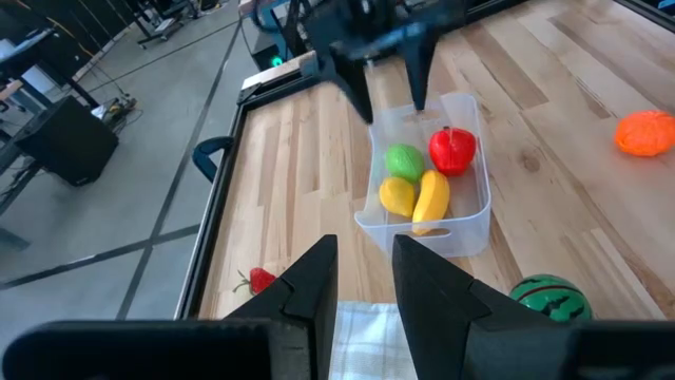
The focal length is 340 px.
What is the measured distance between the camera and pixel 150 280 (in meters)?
2.036

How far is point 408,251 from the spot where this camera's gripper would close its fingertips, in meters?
0.020

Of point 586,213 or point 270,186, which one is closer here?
point 586,213

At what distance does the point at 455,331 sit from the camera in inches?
2.51

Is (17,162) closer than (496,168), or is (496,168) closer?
(496,168)

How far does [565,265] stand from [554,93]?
10.93 inches

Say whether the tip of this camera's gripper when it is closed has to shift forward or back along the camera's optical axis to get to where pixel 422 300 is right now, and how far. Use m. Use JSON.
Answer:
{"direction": "back", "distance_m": 0.030}

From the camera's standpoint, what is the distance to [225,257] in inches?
21.21

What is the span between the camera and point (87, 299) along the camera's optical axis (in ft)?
7.092

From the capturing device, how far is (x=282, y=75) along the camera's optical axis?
2.831 ft

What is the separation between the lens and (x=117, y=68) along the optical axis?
18.237ft

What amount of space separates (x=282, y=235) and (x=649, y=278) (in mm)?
427

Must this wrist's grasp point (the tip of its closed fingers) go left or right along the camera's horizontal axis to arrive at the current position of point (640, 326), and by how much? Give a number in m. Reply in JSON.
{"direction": "right", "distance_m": 0.022}

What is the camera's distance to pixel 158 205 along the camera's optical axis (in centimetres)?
257.1

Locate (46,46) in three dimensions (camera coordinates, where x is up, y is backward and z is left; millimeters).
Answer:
(1620, -3741, 3246)

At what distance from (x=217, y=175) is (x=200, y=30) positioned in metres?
5.869

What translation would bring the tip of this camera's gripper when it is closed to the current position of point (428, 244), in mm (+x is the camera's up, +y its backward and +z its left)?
(-36, -259, -85)

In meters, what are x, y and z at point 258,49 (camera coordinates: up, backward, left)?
(0.923, -2.176, 0.520)

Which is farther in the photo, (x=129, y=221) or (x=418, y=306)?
(x=129, y=221)

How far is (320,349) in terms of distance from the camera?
69 mm

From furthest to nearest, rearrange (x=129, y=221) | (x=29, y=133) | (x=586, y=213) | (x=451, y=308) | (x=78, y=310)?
(x=29, y=133) > (x=129, y=221) > (x=78, y=310) > (x=586, y=213) > (x=451, y=308)

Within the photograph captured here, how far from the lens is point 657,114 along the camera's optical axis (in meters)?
0.360

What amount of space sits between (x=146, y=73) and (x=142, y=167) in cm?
274.7

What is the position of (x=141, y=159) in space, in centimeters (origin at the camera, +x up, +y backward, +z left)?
(31.8, -322.9, 188.8)

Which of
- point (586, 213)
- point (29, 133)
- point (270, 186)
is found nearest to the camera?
point (586, 213)

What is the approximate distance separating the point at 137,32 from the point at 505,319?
7.310 m

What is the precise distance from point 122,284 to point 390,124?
87.80 inches
